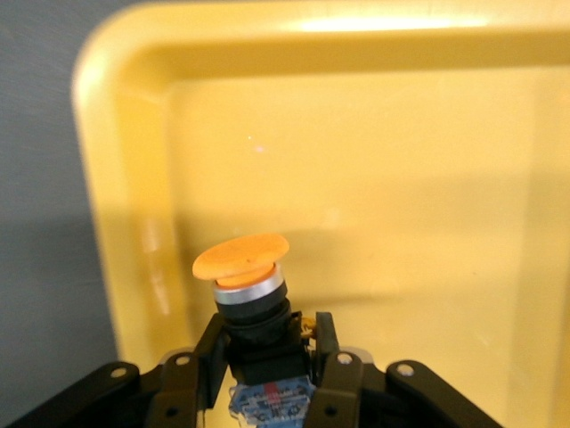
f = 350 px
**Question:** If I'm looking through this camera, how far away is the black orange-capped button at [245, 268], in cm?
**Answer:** Roughly 13.5 centimetres

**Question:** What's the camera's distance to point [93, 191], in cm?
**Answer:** Roughly 13.9 centimetres

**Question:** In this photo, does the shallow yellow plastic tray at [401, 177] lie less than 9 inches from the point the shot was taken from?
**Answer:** Yes

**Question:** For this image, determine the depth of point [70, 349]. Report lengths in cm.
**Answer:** Roughly 19.2 centimetres

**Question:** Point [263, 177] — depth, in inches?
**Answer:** Roughly 6.8 inches

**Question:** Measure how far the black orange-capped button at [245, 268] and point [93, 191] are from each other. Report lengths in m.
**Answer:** Roughly 0.070 metres

